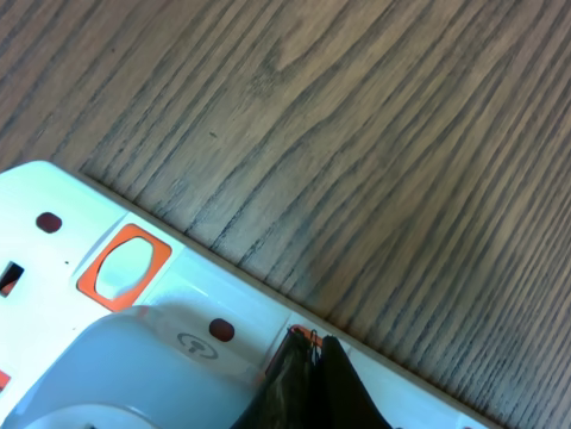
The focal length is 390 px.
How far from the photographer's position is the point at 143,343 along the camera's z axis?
8.4cm

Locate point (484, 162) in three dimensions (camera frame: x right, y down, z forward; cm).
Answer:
(6.8, -1.8, 12.7)

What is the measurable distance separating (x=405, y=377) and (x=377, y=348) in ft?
0.054

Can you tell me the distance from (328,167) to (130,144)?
0.068 m

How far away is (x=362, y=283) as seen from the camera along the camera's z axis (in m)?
0.125

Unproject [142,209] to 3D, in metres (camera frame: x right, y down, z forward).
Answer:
(-0.047, -0.002, 0.132)

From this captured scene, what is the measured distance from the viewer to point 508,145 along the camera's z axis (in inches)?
4.99

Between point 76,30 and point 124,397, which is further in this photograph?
point 76,30

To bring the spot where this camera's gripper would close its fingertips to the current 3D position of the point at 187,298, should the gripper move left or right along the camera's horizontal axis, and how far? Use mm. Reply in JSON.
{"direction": "left", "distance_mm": 35}

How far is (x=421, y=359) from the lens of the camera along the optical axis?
0.121 m

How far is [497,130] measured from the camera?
12.8cm

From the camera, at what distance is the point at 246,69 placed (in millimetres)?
136

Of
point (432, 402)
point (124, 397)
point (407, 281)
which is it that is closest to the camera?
point (124, 397)

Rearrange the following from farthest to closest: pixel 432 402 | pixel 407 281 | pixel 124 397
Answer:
pixel 407 281, pixel 432 402, pixel 124 397

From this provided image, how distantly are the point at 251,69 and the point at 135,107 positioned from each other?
4.2cm

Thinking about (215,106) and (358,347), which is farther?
(215,106)

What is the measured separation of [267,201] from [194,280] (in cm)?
3.6

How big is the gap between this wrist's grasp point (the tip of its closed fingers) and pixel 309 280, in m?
0.034

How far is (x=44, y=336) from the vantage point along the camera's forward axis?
0.106m

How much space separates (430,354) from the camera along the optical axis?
0.121 metres

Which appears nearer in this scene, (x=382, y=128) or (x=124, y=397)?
(x=124, y=397)

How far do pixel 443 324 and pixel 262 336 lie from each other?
6.0 cm

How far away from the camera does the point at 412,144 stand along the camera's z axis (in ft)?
0.423

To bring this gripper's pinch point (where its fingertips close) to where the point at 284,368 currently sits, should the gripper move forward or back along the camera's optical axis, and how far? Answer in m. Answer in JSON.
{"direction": "back", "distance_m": 0.021}

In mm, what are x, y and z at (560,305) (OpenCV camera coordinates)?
(92, 30, 120)

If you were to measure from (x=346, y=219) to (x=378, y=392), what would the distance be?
0.053 meters

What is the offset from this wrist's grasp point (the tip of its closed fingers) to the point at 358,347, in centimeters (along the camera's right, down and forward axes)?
(1.3, 0.4, 1.7)
